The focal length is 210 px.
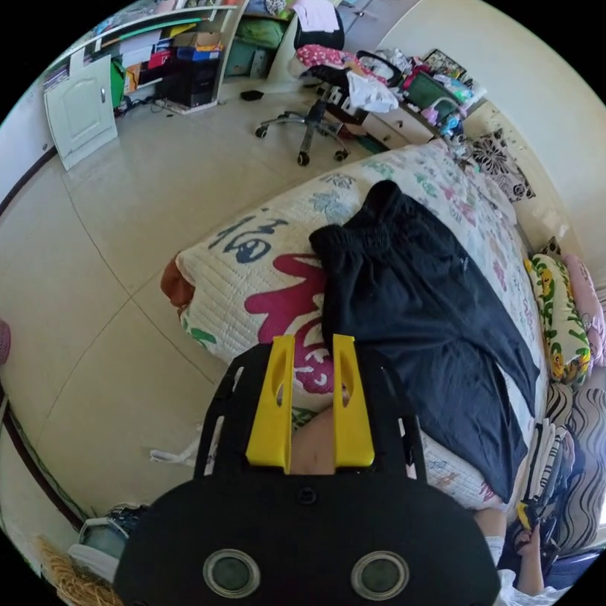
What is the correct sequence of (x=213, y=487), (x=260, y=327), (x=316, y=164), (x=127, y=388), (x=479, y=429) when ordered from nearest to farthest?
(x=213, y=487)
(x=260, y=327)
(x=479, y=429)
(x=127, y=388)
(x=316, y=164)

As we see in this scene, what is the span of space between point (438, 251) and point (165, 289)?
687 millimetres

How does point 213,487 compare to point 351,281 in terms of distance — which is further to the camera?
point 351,281

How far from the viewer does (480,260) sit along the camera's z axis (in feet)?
1.983

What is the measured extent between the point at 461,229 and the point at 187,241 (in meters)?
1.082

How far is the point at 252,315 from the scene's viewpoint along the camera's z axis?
0.842 feet

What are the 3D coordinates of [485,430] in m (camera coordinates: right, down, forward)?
(0.465, 0.305, 0.332)

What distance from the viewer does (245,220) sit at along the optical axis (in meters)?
0.314

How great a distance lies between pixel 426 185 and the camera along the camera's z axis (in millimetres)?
618

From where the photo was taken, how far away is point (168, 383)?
0.615 metres

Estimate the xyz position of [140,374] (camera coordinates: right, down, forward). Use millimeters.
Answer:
(-592, 235, 590)

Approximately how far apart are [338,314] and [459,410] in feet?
1.199

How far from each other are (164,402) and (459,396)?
34.69 inches

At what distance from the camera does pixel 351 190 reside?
0.411 meters

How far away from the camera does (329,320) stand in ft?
0.844

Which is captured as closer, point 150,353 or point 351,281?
point 351,281

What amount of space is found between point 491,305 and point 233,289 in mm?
712

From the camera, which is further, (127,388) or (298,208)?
(127,388)

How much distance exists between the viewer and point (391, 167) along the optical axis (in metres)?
0.564

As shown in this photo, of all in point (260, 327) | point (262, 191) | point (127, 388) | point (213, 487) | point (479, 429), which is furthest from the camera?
point (262, 191)

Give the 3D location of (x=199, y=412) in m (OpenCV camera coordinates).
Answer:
(-0.368, 0.369, 0.615)

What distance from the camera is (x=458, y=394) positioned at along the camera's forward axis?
33.8cm

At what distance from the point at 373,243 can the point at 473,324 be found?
0.337 meters
